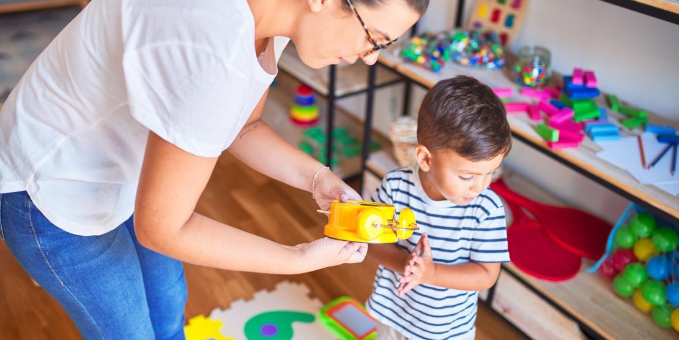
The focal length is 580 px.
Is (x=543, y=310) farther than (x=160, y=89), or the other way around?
(x=543, y=310)

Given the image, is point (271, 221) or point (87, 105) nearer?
point (87, 105)

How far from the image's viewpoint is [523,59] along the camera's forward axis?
1.81 meters

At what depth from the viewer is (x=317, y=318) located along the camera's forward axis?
1.86m

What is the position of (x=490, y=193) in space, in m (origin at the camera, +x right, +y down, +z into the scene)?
(0.32, 0.05, 1.22)

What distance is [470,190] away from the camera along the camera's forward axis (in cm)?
115

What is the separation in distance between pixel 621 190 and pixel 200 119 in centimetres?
109

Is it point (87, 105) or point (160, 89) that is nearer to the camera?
point (160, 89)

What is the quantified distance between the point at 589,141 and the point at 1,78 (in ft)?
10.5

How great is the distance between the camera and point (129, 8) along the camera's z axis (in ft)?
2.44

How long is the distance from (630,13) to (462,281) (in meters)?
1.01

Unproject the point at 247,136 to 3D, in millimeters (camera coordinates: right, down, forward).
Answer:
(-182, -66, 1137)

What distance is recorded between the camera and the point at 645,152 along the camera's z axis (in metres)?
1.49

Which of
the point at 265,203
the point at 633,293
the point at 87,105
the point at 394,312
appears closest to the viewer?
the point at 87,105

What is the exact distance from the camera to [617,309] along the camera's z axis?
1552mm

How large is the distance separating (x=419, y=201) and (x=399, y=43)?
3.40 ft

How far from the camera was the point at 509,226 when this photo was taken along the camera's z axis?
1.82 meters

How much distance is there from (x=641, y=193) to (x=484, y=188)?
458 millimetres

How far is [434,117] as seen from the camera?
3.79ft

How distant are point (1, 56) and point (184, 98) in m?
3.53

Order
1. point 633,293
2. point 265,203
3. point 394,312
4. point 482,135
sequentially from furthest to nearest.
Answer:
point 265,203 → point 633,293 → point 394,312 → point 482,135

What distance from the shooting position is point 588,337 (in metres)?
1.59

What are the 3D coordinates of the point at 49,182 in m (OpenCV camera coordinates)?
(-0.45, 0.02, 0.90)
